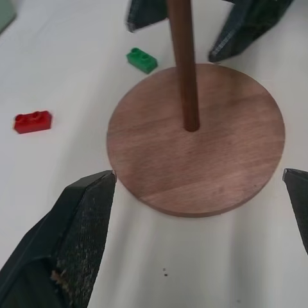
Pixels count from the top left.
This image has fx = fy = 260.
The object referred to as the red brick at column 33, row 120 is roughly 1.4 inches long.
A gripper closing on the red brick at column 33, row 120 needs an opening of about 0.7 inches.
